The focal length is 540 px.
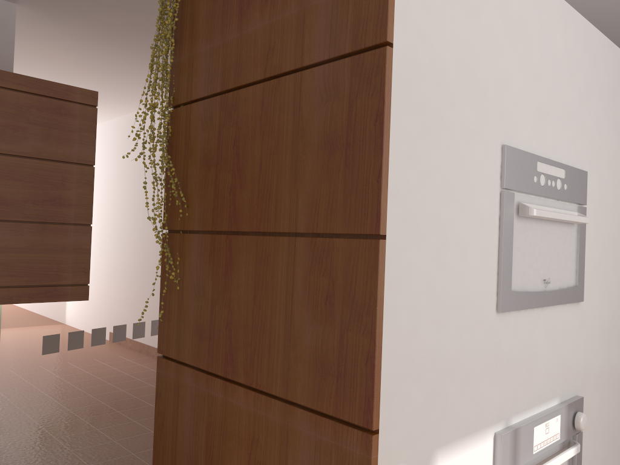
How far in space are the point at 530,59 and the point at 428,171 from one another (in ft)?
2.07

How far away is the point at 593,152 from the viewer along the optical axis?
1943 millimetres

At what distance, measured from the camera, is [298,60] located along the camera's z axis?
1.30 metres

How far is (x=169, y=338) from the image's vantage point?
169 cm

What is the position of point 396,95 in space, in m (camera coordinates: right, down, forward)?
(0.18, -0.29, 1.13)

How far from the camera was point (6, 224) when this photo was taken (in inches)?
109

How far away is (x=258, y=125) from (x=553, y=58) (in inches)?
38.6

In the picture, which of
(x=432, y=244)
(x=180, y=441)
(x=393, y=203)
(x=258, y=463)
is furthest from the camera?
(x=180, y=441)

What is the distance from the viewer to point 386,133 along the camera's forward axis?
1.11 metres

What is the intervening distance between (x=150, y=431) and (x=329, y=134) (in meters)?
2.68

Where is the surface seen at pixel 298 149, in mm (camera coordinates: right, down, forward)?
(-27, -198, 1290)

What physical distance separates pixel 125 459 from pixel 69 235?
4.08 ft

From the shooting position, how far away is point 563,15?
5.70 ft

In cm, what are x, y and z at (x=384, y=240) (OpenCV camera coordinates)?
(15, 2, 111)

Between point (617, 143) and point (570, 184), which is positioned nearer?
point (570, 184)

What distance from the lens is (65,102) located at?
2.96m

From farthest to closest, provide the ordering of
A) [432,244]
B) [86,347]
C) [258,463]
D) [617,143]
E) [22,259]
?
[86,347], [22,259], [617,143], [258,463], [432,244]

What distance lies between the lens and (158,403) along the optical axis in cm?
172

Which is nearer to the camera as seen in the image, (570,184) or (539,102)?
(539,102)

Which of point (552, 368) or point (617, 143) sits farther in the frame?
point (617, 143)

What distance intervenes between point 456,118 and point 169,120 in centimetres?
93

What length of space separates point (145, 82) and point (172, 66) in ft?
10.2

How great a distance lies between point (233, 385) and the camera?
4.72 ft
